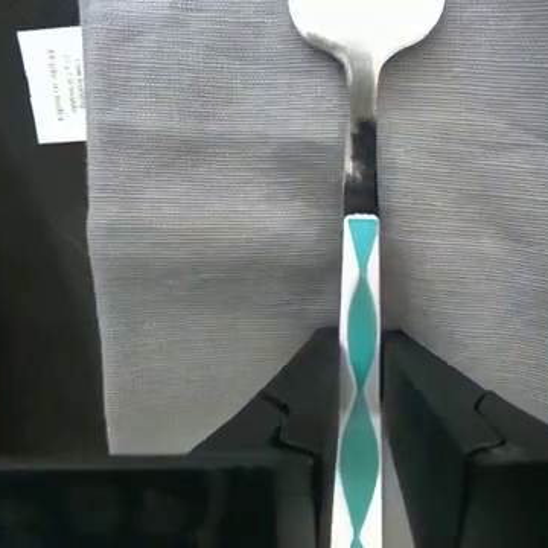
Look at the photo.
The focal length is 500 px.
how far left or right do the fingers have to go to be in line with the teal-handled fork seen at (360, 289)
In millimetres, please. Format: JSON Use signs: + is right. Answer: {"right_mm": -3}
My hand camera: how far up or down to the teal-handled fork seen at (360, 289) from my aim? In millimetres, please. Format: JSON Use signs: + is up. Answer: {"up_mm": 18}
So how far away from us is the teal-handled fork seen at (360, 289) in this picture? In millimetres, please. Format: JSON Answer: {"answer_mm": 100}
